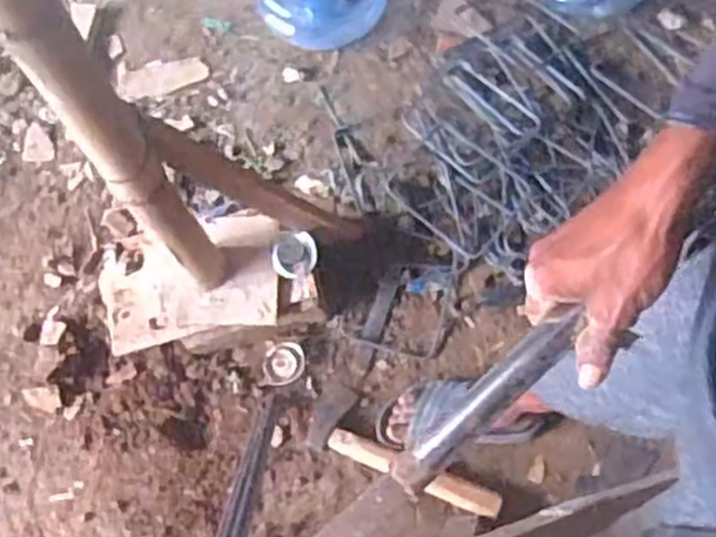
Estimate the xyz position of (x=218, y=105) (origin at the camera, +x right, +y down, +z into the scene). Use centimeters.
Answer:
(-30.3, -35.4, 176.4)

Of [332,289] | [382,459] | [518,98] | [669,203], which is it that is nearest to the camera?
[669,203]

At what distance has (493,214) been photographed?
1.633 m

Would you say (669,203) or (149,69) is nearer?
(669,203)

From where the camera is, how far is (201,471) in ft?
4.626

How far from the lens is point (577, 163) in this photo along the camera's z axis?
5.513ft

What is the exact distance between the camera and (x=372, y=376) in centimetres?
153.0

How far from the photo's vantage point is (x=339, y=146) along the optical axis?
1725 millimetres

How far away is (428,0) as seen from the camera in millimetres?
1900

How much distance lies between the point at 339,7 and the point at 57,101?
0.968 meters

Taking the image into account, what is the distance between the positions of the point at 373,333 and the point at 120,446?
501 millimetres

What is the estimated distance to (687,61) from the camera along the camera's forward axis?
1774 mm

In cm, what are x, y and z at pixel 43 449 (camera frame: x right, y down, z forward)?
(-55.3, 31.8, 144.2)

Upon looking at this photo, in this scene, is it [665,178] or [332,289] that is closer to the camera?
[665,178]

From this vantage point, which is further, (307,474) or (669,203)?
(307,474)

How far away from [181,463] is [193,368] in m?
0.172

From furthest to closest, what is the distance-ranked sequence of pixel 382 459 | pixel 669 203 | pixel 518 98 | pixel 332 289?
pixel 518 98 → pixel 332 289 → pixel 382 459 → pixel 669 203

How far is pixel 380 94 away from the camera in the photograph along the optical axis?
5.790ft

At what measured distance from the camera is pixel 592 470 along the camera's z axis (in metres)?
1.450

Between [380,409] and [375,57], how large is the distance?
0.795 meters

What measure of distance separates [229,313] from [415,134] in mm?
588

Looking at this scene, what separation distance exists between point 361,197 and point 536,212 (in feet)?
1.164

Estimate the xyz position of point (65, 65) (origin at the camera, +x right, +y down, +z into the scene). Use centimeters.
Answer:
(-29.2, -20.3, 81.0)
